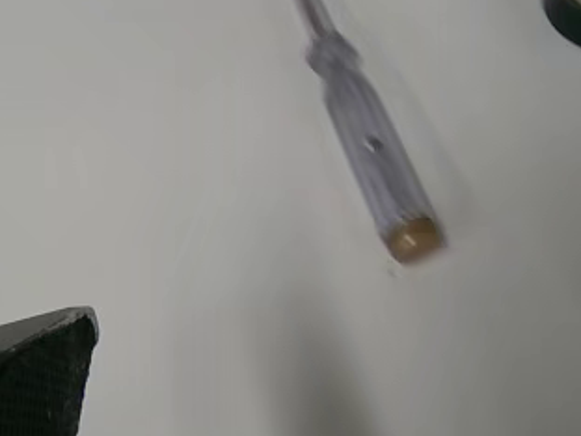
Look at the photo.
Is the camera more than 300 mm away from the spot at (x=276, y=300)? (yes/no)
No.
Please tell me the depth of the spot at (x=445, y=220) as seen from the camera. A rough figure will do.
179 mm.
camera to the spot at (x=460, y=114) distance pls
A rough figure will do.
192 mm.
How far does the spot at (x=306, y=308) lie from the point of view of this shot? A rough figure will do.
174 mm.
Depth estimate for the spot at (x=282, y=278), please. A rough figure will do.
178 mm.
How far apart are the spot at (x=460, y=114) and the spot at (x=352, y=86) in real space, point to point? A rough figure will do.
30 mm.
